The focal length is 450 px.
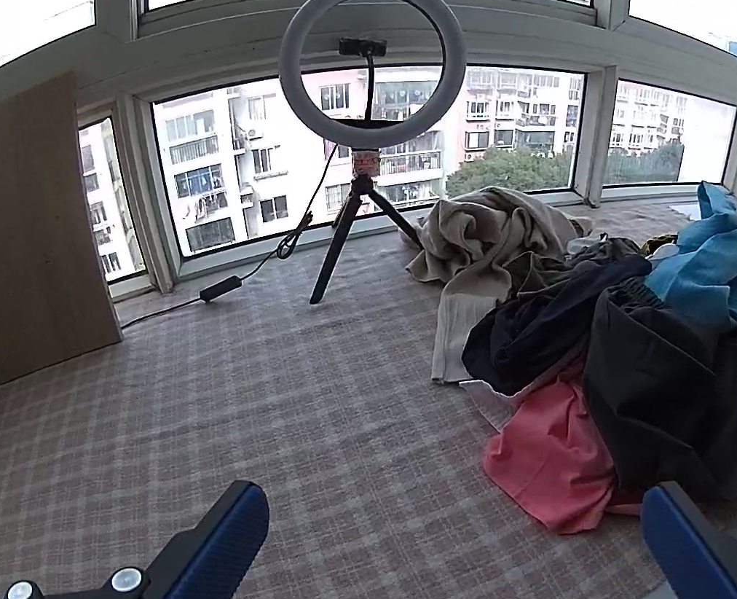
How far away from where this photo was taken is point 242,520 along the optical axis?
0.094 m

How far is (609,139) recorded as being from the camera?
0.837 metres

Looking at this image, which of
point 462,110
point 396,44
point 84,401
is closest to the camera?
point 84,401

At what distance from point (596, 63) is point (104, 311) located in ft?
3.132

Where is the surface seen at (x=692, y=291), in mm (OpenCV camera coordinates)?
(285, -16, 324)

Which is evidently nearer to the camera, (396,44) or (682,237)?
(682,237)

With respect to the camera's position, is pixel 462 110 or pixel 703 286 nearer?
pixel 703 286

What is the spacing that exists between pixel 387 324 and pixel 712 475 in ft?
1.343

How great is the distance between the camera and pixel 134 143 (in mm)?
580

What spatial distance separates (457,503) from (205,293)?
480mm

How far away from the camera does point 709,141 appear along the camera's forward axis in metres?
0.999

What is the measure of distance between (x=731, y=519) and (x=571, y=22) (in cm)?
81.9

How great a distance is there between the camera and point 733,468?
0.821 ft

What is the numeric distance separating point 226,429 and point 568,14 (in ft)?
2.959

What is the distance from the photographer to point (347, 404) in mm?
454

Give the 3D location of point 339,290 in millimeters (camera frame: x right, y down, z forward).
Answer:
(-43, -13, 647)

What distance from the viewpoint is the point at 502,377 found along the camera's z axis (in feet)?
1.243

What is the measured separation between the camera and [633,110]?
2.872 feet

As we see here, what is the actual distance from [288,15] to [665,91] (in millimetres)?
918

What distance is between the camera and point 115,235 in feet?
2.237

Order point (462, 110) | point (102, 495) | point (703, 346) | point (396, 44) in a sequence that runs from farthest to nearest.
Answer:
1. point (462, 110)
2. point (396, 44)
3. point (102, 495)
4. point (703, 346)

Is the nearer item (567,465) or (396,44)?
(567,465)

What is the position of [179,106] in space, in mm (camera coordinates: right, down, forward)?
(-311, -310, 624)
